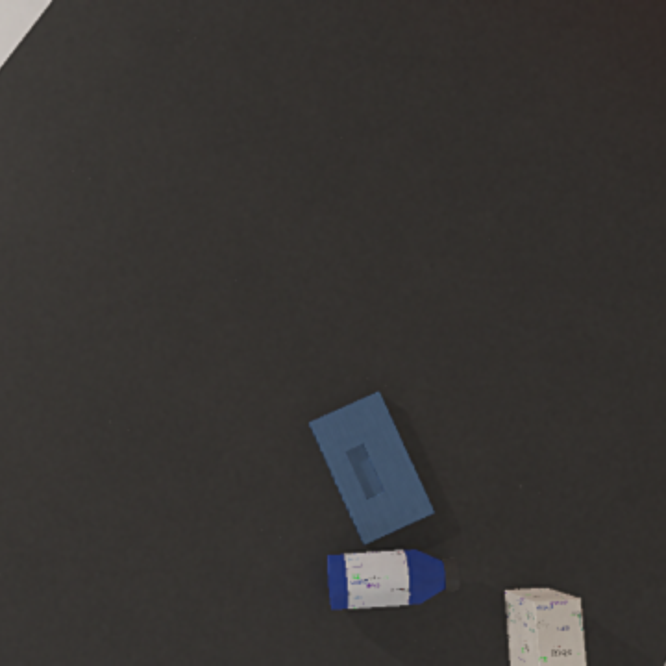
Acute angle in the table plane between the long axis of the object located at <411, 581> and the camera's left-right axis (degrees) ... 4°
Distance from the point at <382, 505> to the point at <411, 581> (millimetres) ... 80 millimetres
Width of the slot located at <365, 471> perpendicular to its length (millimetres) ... 19 millimetres
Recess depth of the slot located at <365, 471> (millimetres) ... 8 millimetres
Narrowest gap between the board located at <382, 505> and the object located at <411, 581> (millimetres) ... 9 millimetres
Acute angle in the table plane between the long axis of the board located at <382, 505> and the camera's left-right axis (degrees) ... 66°
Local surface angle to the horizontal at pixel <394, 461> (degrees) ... 0°
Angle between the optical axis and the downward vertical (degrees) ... 8°
